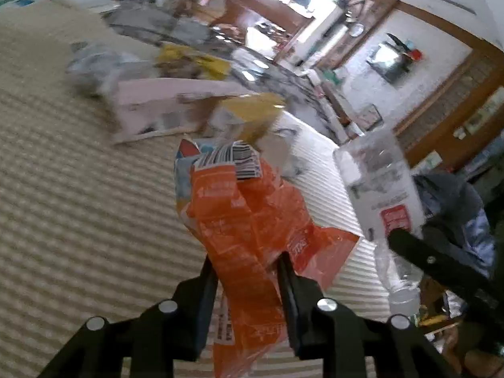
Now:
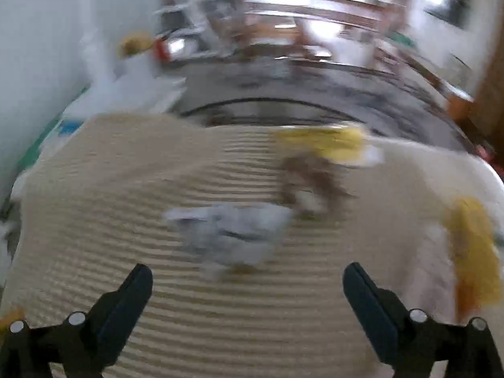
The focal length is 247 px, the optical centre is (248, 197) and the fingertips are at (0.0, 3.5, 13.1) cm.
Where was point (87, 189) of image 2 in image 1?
[19, 27]
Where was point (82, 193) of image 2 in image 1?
[15, 29]
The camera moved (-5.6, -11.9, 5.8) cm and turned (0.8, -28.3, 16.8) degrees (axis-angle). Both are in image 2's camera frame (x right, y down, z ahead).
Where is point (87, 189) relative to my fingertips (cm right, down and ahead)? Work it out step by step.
In image 1: (19, 27)
Lens distortion: too large to triangulate
Depth by eye ≈ 22.1 cm
Right of the camera ≈ -17.1 cm
Down from the camera ≈ -0.9 cm
From the fingertips = (right, down, depth) − fingertips = (-17.1, -0.9, 22.1) − (0.0, 3.5, 13.1) = (-17.1, -4.4, 9.0) cm
Is that point where the fingertips would close? no
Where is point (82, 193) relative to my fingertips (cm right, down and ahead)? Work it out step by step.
In image 1: (15, 29)
Lens distortion: too large to triangulate
Depth by eye ≈ 22.0 cm
Right of the camera ≈ -17.7 cm
Down from the camera ≈ -0.4 cm
From the fingertips = (right, down, depth) − fingertips = (-17.7, -0.4, 22.0) − (0.0, 3.5, 13.1) = (-17.7, -3.9, 8.9) cm
Is that point where the fingertips would close? no
